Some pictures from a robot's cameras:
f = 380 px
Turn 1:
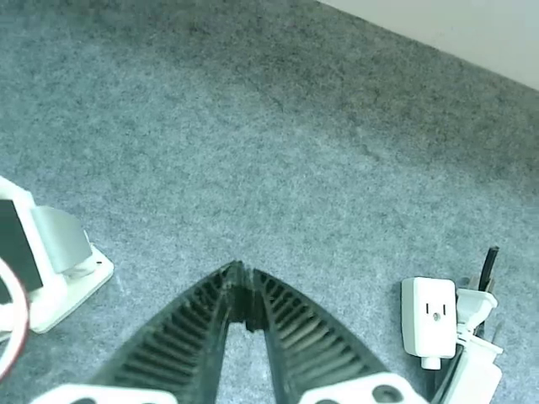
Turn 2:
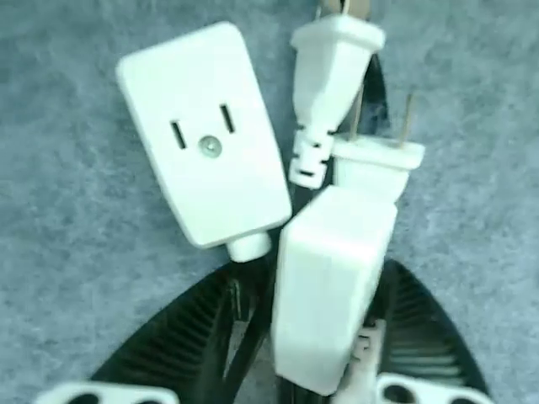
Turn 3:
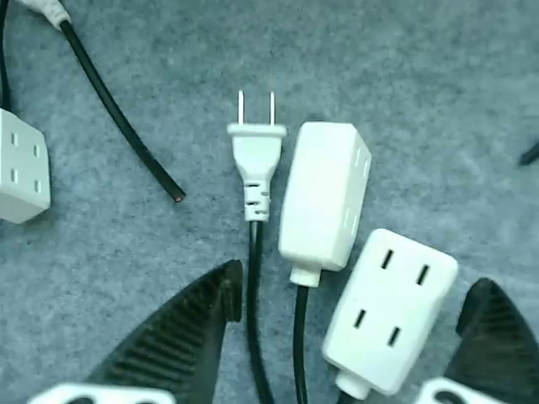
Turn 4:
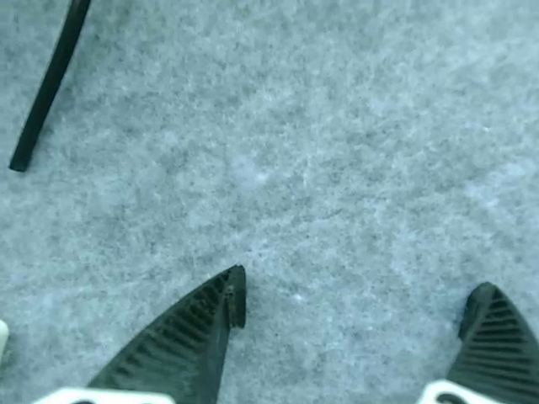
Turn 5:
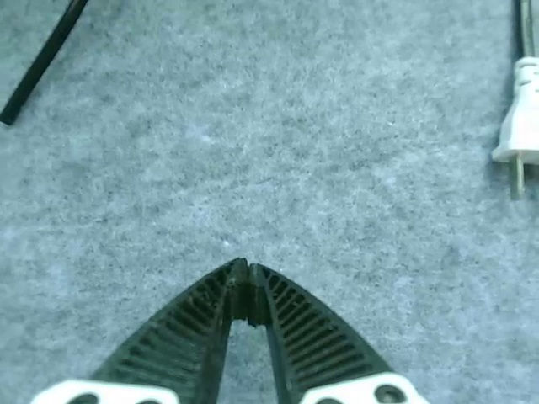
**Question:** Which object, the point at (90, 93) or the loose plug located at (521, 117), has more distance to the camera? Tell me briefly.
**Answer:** The point at (90, 93), I'd say.

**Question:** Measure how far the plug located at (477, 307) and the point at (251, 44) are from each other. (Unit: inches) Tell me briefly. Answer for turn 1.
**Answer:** About 9.6 inches, straight-line.

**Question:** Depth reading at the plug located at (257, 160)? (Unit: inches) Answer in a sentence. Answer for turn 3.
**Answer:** That's 6.0 inches.

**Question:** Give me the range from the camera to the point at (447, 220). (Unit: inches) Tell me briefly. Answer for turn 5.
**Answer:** Roughly 5.3 inches.

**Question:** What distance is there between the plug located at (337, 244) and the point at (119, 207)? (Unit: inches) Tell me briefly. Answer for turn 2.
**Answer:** ~2.6 inches

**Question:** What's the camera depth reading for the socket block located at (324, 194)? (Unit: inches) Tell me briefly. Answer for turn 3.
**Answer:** Estimated at 5.1 inches.

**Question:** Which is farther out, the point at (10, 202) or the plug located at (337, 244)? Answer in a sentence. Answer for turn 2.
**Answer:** The point at (10, 202) is further away.

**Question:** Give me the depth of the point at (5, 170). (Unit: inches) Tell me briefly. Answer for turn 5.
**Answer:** Somewhere near 6.0 inches.

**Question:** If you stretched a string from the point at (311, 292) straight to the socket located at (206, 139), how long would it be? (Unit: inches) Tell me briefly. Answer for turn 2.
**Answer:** Best guess: 1.7 inches.

